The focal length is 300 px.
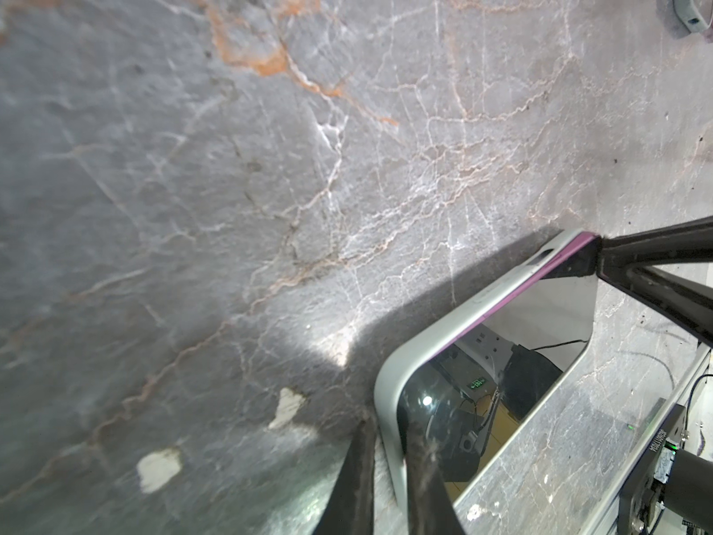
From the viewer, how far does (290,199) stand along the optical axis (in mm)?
82

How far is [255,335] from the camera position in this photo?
82 mm

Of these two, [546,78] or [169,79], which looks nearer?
[169,79]

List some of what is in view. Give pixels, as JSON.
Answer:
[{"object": "pale grey phone case", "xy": [416, 343]}]

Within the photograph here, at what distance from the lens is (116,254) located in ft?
0.219

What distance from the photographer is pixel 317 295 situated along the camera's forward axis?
0.089 metres

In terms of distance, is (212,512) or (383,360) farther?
(383,360)

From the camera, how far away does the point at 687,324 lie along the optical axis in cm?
12.1

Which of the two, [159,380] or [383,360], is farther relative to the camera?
[383,360]

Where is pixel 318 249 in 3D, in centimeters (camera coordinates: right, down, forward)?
(-1.0, -0.5, 8.7)

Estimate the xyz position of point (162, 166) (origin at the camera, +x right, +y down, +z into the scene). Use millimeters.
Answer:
(-40, -20, 68)

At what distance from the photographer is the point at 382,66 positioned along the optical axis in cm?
8.9

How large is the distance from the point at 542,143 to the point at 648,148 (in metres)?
0.157

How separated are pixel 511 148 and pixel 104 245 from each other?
139 mm

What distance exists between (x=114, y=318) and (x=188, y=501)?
0.046m

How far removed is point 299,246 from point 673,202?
1.219 ft

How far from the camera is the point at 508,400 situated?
0.123 meters

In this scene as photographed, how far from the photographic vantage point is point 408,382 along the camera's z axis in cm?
9.1
